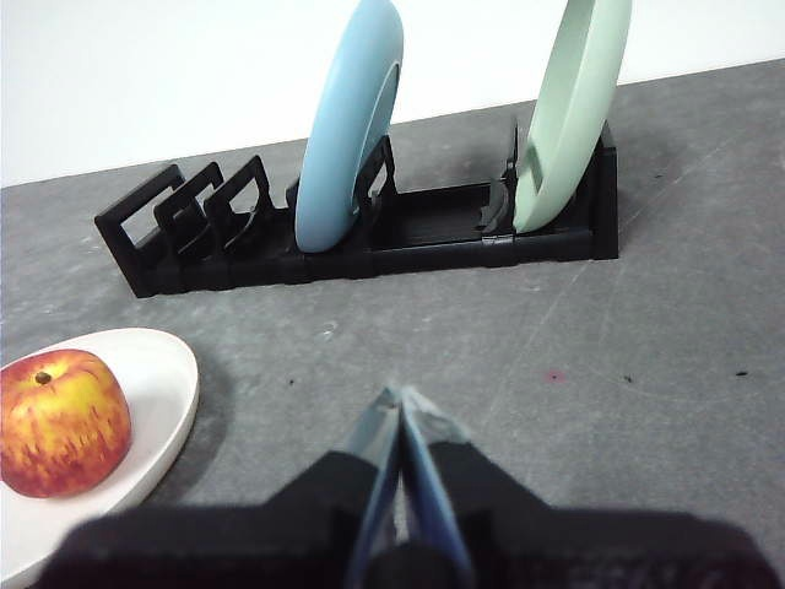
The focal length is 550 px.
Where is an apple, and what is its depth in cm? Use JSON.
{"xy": [66, 417], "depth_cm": 27.3}
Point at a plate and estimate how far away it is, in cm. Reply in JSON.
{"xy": [151, 362], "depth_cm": 37.1}
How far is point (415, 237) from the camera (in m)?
0.456
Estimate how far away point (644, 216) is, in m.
0.417
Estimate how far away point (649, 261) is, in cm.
36.9
